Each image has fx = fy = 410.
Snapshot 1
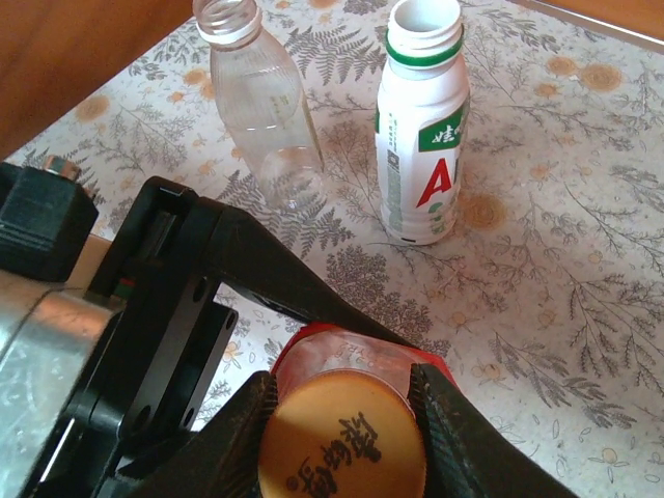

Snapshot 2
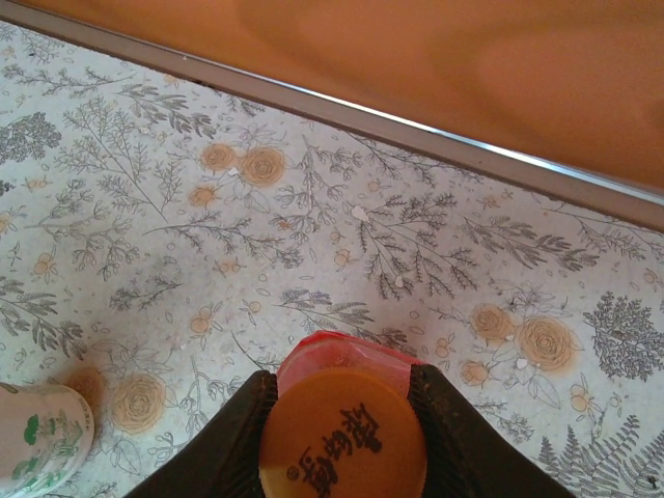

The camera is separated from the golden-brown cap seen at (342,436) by 0.074 meters.
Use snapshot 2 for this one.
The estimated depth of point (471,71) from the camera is 0.312 meters.
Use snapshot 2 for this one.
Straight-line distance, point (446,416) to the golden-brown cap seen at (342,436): 0.020 meters.
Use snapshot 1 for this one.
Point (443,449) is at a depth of 0.066 meters.
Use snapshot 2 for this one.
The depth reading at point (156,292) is 0.305 meters.
